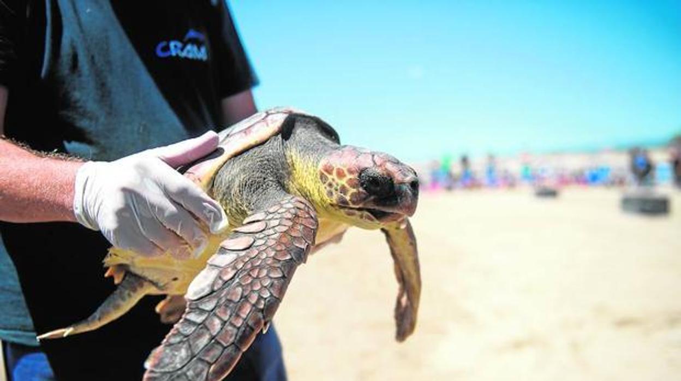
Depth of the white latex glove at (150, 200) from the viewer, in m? approx. 0.701 meters
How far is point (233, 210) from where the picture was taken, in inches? approx. 33.1 inches
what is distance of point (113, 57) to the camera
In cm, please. approx. 82.6 centimeters
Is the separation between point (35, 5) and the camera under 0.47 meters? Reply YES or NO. NO
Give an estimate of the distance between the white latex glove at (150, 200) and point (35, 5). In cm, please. approx. 30.3 centimeters
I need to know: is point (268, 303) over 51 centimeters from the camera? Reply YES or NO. YES
